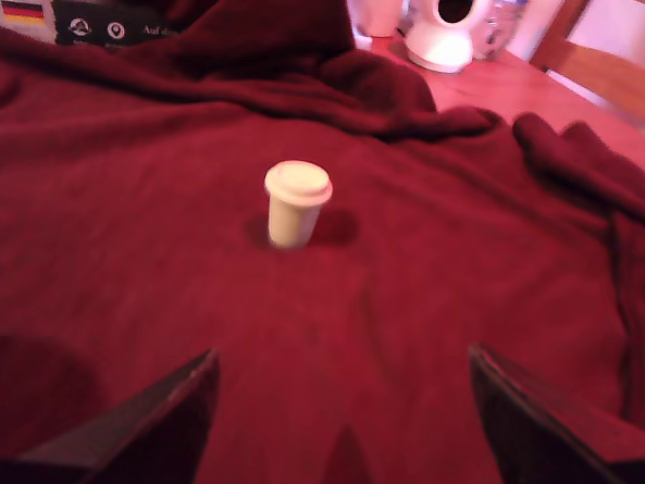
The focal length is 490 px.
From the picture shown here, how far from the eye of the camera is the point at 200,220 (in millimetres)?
278

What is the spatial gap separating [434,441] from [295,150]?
22.9 cm

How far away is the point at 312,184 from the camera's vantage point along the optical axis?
10.08 inches

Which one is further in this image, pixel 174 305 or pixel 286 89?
pixel 286 89

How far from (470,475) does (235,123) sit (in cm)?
28.3

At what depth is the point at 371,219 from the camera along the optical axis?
313 mm

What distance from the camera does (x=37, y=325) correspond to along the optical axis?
204mm

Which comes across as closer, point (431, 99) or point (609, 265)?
point (609, 265)

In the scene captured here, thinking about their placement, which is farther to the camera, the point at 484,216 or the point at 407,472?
the point at 484,216

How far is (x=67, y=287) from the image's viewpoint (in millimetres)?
222

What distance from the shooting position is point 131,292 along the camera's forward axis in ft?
0.747

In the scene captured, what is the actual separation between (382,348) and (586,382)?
10.1cm

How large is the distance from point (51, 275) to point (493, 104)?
1.521 ft

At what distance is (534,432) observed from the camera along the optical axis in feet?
0.302

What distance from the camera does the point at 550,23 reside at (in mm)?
776

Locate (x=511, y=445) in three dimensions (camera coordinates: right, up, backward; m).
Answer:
(0.039, -0.042, -0.102)

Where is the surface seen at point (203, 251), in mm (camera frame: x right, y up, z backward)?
(-62, -5, -258)
